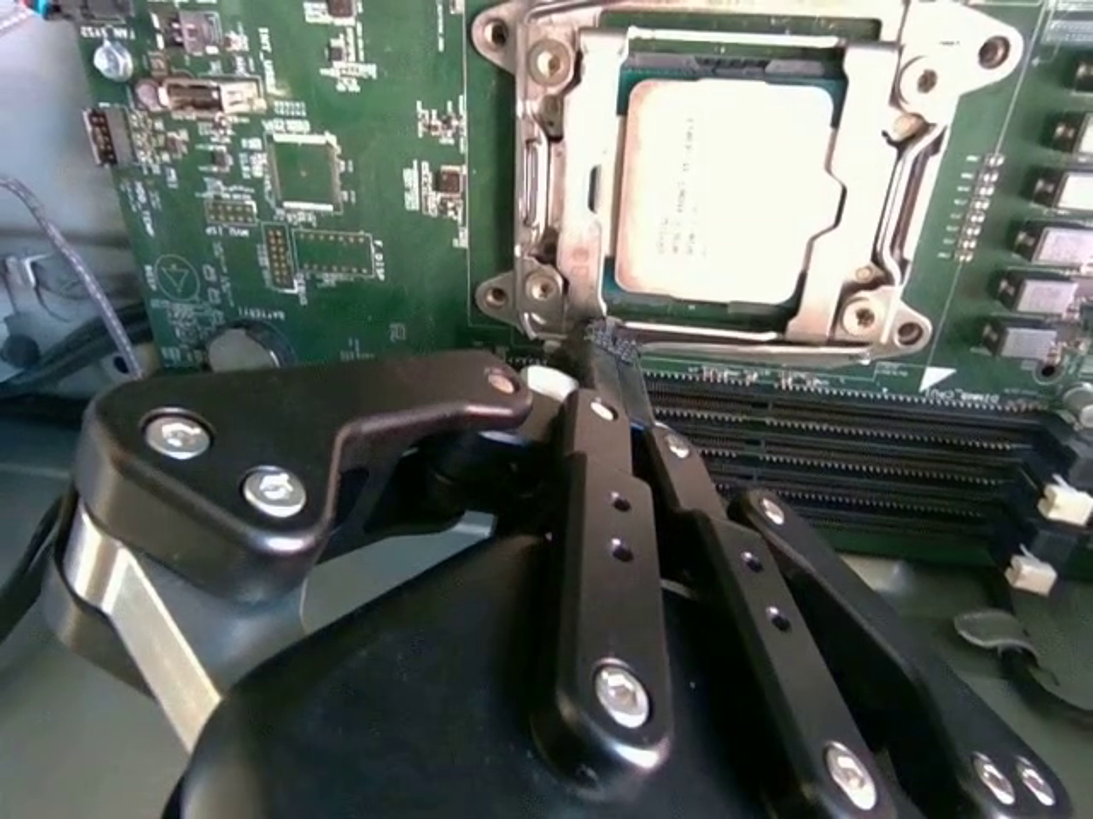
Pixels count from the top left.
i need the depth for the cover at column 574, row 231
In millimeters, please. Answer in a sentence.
Measured from the camera, the cover at column 574, row 231 is 144 mm away.

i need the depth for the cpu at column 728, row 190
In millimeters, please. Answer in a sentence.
Measured from the camera, the cpu at column 728, row 190 is 134 mm away.

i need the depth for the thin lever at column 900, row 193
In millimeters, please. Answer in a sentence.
Measured from the camera, the thin lever at column 900, row 193 is 131 mm away.

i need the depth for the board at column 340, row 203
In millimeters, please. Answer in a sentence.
Measured from the camera, the board at column 340, row 203 is 157 mm away.

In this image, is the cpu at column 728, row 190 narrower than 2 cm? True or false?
False

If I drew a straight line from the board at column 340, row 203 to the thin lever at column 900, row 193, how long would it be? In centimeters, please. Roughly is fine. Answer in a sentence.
The 3D distance between the board at column 340, row 203 and the thin lever at column 900, row 193 comes to 12 cm.

